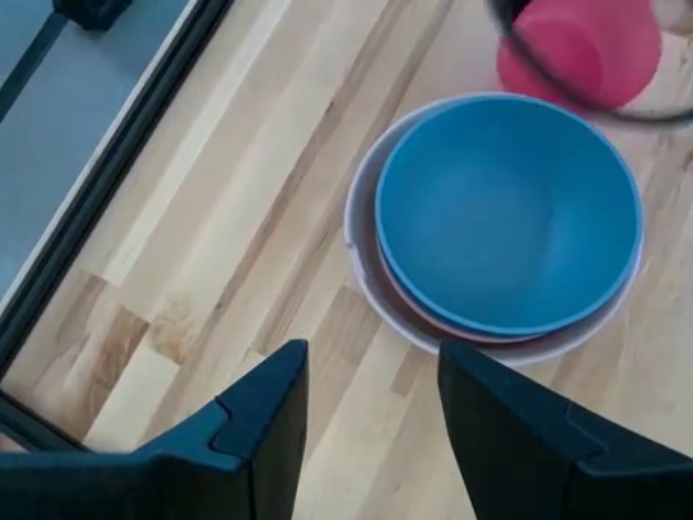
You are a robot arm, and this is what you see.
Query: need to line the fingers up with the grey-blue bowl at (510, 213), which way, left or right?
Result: right
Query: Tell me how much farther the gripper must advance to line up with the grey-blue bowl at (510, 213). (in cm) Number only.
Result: 24.7
